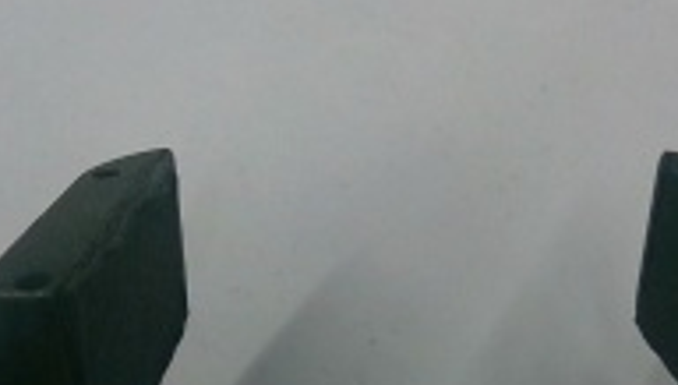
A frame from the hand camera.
Question: Checking: how far is the spot at (125, 111) from my camera right now?
a. 27.3 centimeters
b. 14.8 centimeters
Answer: b.

Question: how far is it the spot at (358, 358) to the spot at (369, 365)
In centimeters, please.
Answer: 0.2 centimeters.

Question: Farther one, the spot at (284, 40) or the spot at (369, 365)?
a. the spot at (284, 40)
b. the spot at (369, 365)
Answer: a.

Question: How far would I have to move to get from the spot at (439, 160) to the spot at (556, 167) in a straight line (centimeters)?
Answer: 2.1 centimeters.

Question: How much distance lies between the spot at (125, 111) and the spot at (284, 40), point to point?
a. 9.6 centimeters
b. 3.4 centimeters
c. 5.7 centimeters
Answer: b.

Question: Can you tell how far the spot at (439, 160) is from the camera?
a. 3.5 centimeters
b. 13.7 centimeters
c. 5.6 centimeters
d. 8.7 centimeters
Answer: b.

Question: How far is the spot at (556, 167) from where the picture was taken?
a. 7.8 centimeters
b. 13.5 centimeters
Answer: b.

Question: For this image, determine the depth of the spot at (358, 358).
a. 19.6 centimeters
b. 32.7 centimeters
c. 11.7 centimeters
Answer: c.

